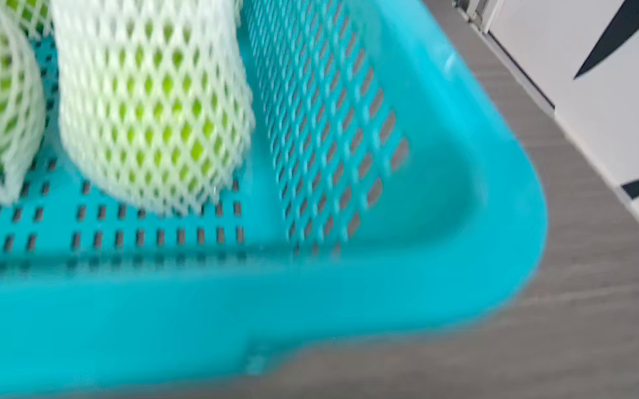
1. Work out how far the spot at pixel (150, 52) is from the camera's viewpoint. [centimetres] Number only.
15.3
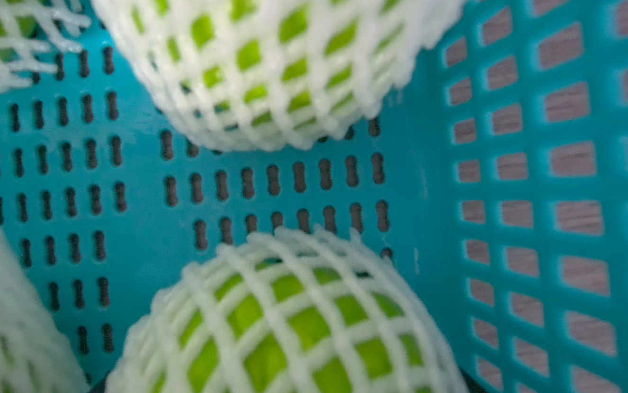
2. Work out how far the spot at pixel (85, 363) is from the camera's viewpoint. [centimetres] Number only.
10.8
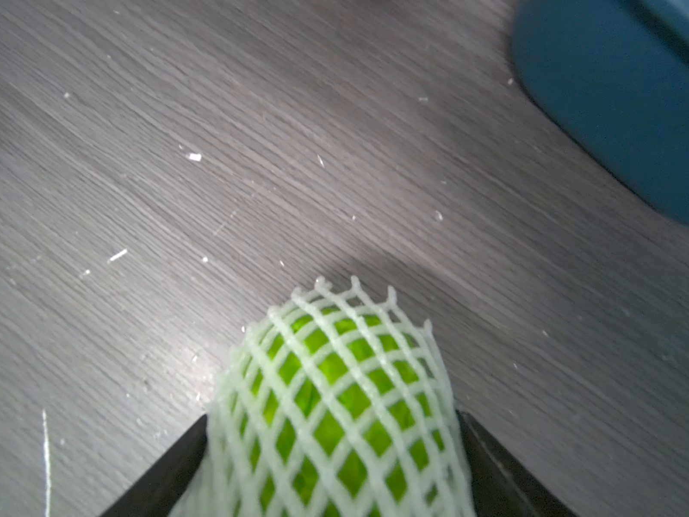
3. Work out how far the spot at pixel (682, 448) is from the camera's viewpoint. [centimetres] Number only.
12.5
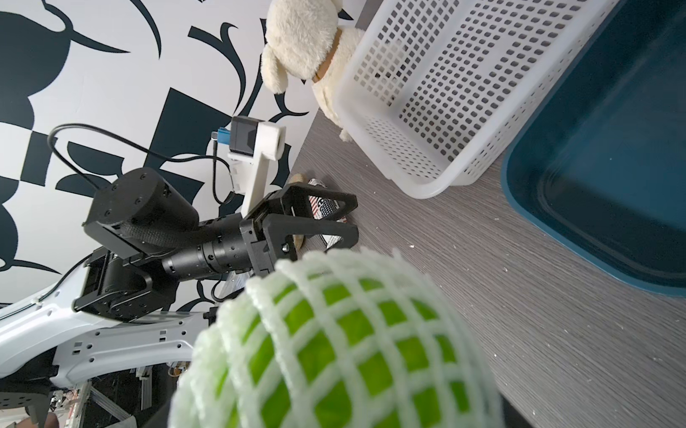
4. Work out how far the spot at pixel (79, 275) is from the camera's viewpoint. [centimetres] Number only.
31.0
